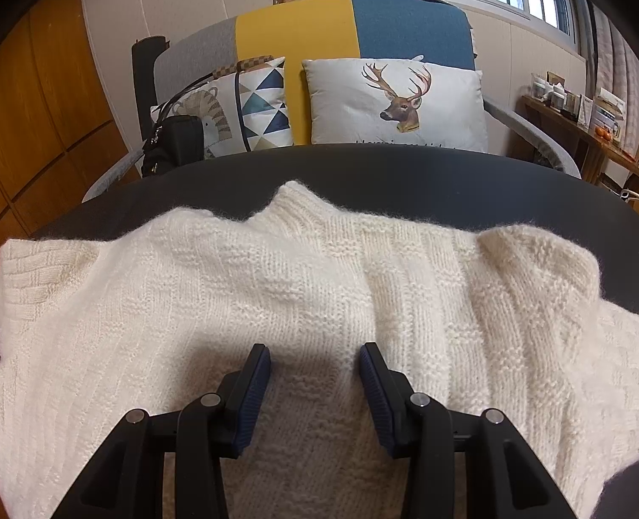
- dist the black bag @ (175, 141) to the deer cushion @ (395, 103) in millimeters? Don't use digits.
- six hundred eighteen millimetres
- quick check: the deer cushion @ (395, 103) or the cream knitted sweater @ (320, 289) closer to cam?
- the cream knitted sweater
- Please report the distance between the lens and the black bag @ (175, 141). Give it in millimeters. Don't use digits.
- six hundred twenty-three millimetres
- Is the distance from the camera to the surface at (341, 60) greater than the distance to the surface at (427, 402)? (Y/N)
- Y
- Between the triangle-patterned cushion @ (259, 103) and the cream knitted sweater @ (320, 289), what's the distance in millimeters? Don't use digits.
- seven hundred twenty-three millimetres
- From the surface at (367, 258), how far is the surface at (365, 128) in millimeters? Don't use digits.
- six hundred twenty-seven millimetres
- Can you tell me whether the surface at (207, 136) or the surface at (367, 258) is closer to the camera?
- the surface at (367, 258)
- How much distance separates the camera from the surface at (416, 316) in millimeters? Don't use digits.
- one hundred twenty millimetres
